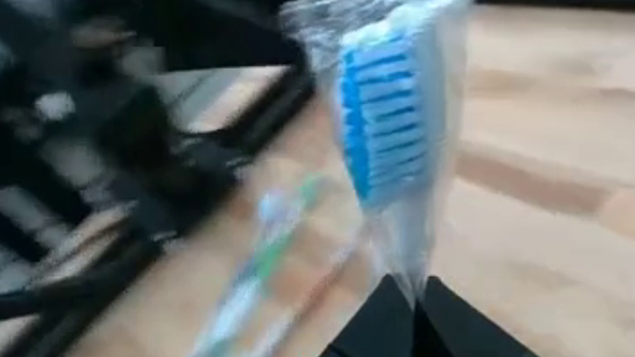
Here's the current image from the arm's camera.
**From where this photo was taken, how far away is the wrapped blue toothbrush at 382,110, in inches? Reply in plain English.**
The range from the camera to the wrapped blue toothbrush at 382,110 is 3.6 inches.

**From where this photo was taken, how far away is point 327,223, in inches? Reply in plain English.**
The range from the camera to point 327,223 is 20.8 inches.

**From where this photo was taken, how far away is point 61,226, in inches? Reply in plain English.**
The range from the camera to point 61,226 is 41.2 inches.

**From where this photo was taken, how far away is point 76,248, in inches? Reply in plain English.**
The range from the camera to point 76,248 is 28.1 inches.

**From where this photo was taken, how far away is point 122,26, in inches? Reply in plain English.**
The range from the camera to point 122,26 is 11.3 inches.

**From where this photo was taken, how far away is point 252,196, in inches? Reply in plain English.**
The range from the camera to point 252,196 is 24.3 inches.

